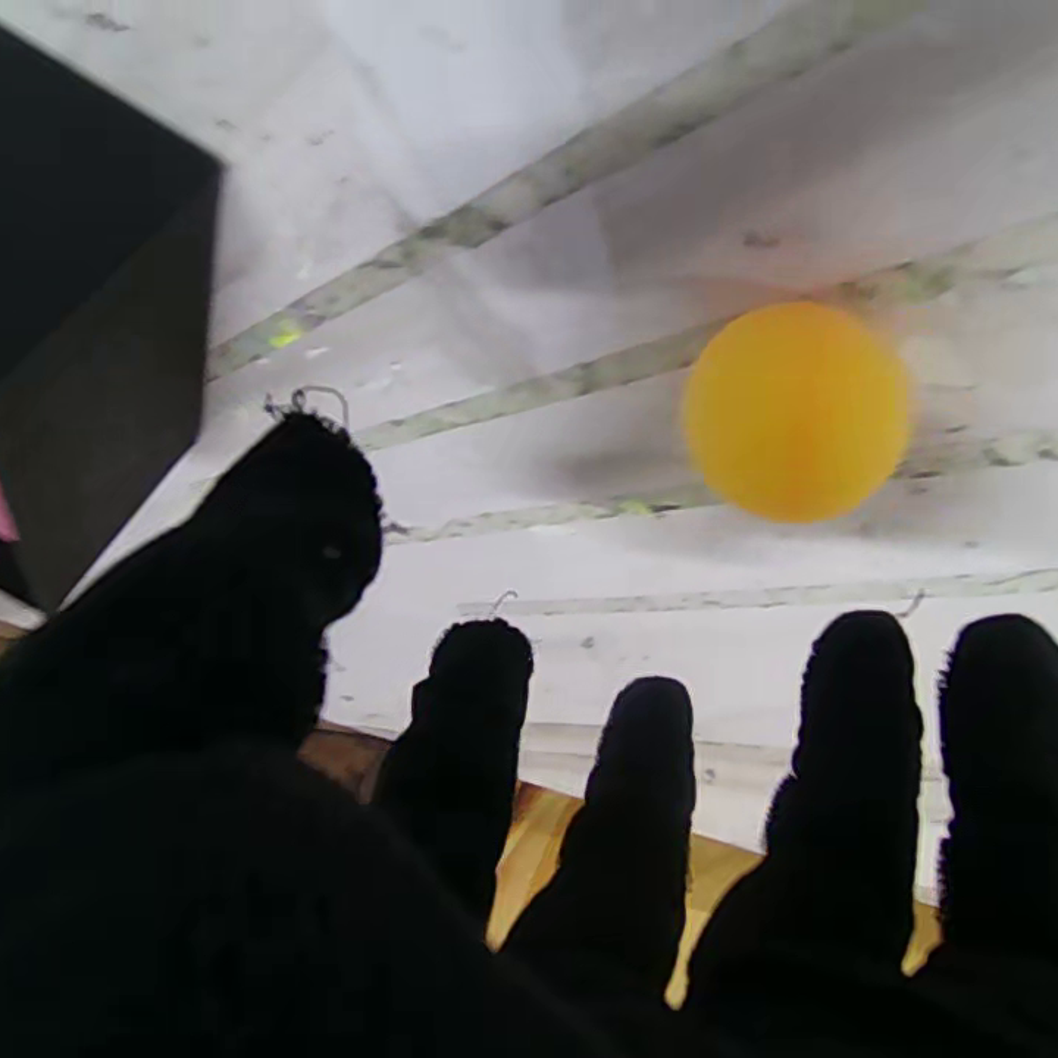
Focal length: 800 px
[request] Please work out how wide the ball is. (Unit: m) Leave out the unit.
[reply] 0.039
